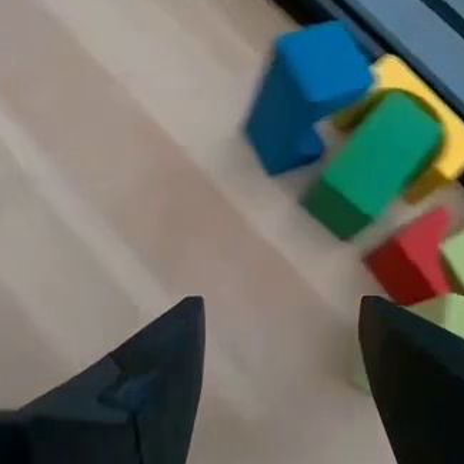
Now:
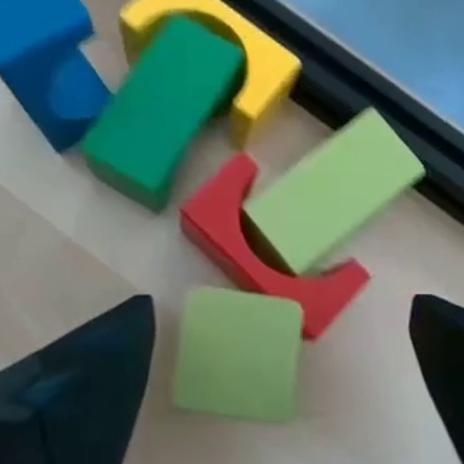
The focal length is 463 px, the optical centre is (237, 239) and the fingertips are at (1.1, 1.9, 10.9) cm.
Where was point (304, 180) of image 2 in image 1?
out of view
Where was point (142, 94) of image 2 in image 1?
[368, 145]
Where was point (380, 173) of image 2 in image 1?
out of view
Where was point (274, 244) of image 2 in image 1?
[463, 279]
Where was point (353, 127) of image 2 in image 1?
out of view
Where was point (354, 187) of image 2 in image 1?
out of view
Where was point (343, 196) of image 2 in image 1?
out of view
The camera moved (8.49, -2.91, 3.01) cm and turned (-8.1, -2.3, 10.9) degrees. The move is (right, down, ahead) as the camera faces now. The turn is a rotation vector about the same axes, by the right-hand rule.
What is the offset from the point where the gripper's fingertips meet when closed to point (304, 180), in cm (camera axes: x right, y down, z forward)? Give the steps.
In image 1: out of view, so can't triangulate
Estimated depth ~ 15.6 cm
Right of the camera = (x - centre x) * depth / focal length = (304 - 237) * 15.6 / 463 = 2.3 cm
Down from the camera = (y - centre y) * depth / focal length = (180 - 239) * 15.6 / 463 = -2.0 cm
From the fingertips = (right, down, depth) - fingertips = (2.3, -2.0, 15.6) - (1.1, 1.9, 10.9) = (1.2, -3.9, 4.7) cm
Between the fingers? no
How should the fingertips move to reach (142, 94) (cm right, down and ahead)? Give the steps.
In image 1: (368, 145)
Lens distortion: small
Without the rotation = (368, 145) rotated by (8.1, 2.3, -10.9) degrees = (367, 46)
Disparity in x = 367 - 142 = 225 px
Pixels from centre = 367 - 237 = 130 px
Depth = (focal length * move right - pixels from centre * move ahead) / disparity = (463 * 8.49 - 130 * 3.01) / 225 = (3930.87 - 391.3) / 225 = 3539.57 / 225 = 15.7 cm
Right of the camera = (x - centre x) * depth / focal length = (142 - 237) * 15.7 / 463 = -3.2 cm
Down from the camera = (y - centre y) * depth / focal length = (94 - 239) * 15.7 / 463 = -4.9 cm
From the fingertips = (right, down, depth) - fingertips = (-3.2, -4.9, 15.7) - (1.1, 1.9, 10.9) = (-4.3, -6.8, 4.8) cm
Between the fingers? no
